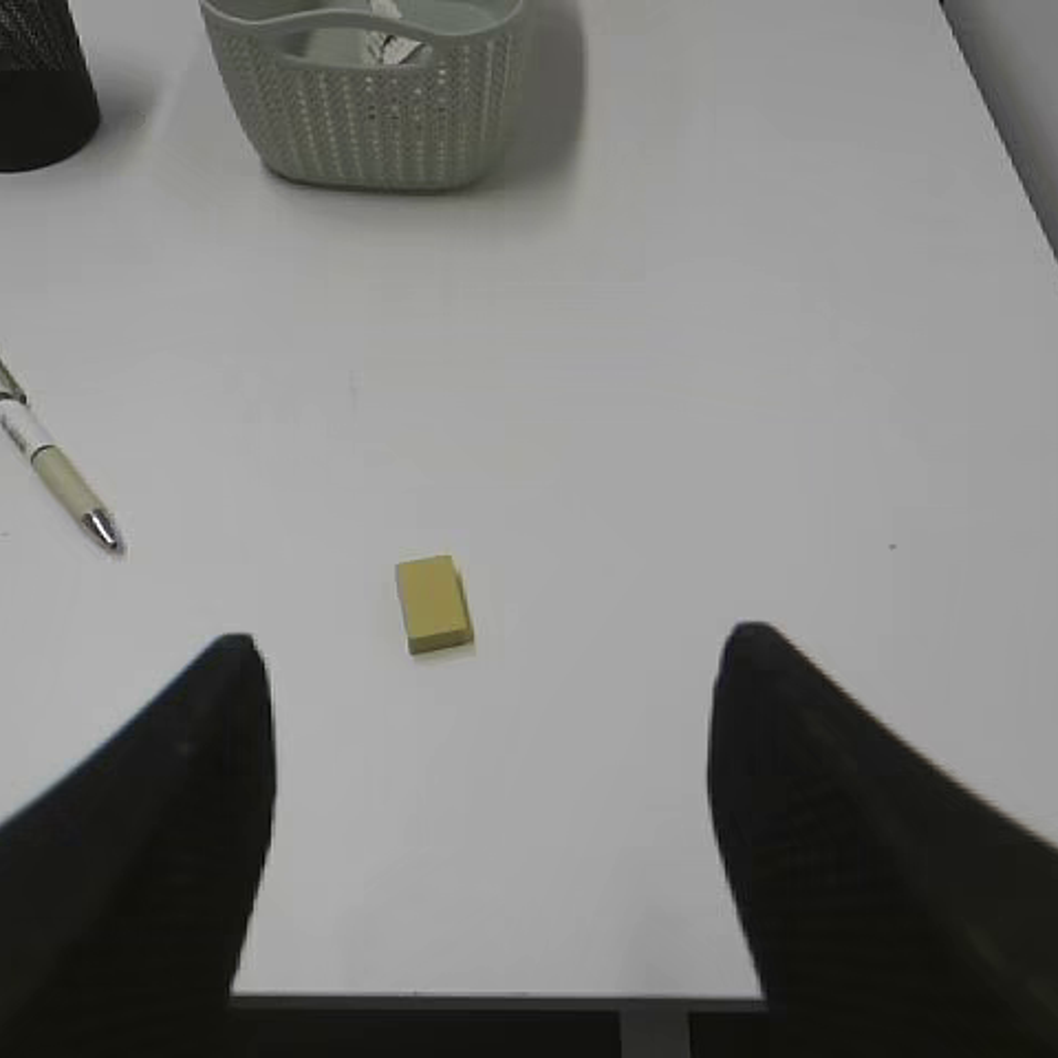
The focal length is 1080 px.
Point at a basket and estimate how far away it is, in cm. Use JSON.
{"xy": [331, 120], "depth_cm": 48.9}
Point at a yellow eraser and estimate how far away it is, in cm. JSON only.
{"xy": [428, 583], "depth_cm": 38.0}
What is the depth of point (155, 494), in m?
0.415
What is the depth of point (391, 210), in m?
0.522
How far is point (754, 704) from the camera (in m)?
0.104
